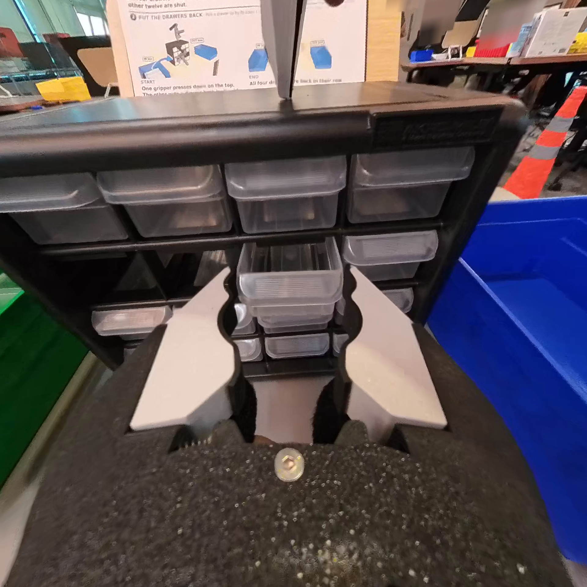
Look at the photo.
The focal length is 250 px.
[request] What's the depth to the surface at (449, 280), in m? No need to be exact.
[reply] 0.23 m
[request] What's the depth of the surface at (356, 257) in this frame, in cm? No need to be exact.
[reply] 15 cm
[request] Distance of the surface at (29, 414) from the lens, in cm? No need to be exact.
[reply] 21 cm
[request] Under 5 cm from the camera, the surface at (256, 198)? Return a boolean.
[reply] False
